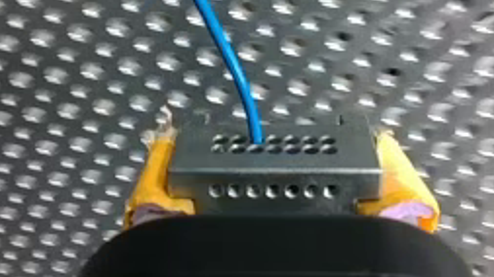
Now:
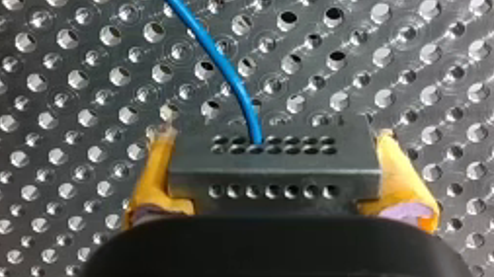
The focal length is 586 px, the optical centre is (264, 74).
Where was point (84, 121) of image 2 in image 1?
[290, 51]
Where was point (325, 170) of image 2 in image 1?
moved
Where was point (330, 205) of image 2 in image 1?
moved
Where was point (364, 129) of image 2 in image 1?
on the gripper
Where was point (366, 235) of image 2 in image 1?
on the gripper
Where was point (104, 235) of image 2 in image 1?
hidden
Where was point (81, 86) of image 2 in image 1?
[288, 12]
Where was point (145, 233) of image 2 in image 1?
on the gripper
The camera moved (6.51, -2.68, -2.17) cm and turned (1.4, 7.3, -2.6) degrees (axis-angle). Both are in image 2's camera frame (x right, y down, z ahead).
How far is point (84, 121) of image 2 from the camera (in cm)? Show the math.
In image 1: (290, 51)
Lens distortion: small
With the camera's turn undone = (290, 51) rotated by (-1.4, -7.3, 2.6) degrees = (216, 65)
Disparity in x = 216 - 84 = 132 px
Pixels from centre = 216 - 264 = -48 px
Depth = (focal length * move right - pixels from centre * move ahead) / disparity = (586 * 6.51 - (-48) * (-2.17)) / 132 = (3814.86 - 104.16) / 132 = 3710.7 / 132 = 28.1 cm
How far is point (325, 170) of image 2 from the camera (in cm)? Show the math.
In image 1: it moved, so can't triangulate
Estimated depth ≈ 11.2 cm
